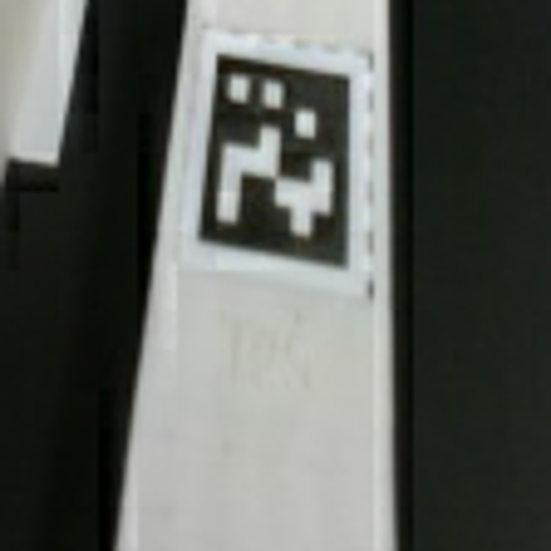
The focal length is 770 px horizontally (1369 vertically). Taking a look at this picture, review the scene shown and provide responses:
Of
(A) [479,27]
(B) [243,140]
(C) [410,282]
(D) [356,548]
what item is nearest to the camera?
(D) [356,548]

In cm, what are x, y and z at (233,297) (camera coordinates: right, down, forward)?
(-0.5, 0.2, 9.6)

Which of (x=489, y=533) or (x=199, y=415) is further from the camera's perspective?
(x=489, y=533)

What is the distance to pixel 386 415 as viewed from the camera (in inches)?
3.63

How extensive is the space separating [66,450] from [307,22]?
5.3 centimetres

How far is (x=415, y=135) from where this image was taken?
150 millimetres

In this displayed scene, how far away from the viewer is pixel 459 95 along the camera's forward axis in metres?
0.154

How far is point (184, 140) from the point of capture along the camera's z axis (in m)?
0.105

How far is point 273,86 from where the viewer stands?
0.109 m

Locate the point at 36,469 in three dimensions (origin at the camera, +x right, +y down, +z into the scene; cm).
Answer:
(-3.7, 1.7, 12.1)

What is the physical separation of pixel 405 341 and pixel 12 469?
65 mm

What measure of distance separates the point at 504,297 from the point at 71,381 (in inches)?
2.92

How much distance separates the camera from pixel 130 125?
146 millimetres

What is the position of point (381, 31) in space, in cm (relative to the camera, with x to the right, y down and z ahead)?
(1.6, -2.0, 11.5)

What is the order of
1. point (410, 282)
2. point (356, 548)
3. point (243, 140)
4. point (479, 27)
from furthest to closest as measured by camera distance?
point (479, 27) > point (410, 282) > point (243, 140) > point (356, 548)

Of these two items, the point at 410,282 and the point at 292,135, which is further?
the point at 410,282

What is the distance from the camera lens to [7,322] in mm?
130

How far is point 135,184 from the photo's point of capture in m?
0.141

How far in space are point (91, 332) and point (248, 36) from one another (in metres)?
0.041

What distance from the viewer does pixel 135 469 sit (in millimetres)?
88

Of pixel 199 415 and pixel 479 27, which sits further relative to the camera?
pixel 479 27

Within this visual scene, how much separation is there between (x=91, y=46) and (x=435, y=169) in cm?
6.9

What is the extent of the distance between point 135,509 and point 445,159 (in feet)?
0.270
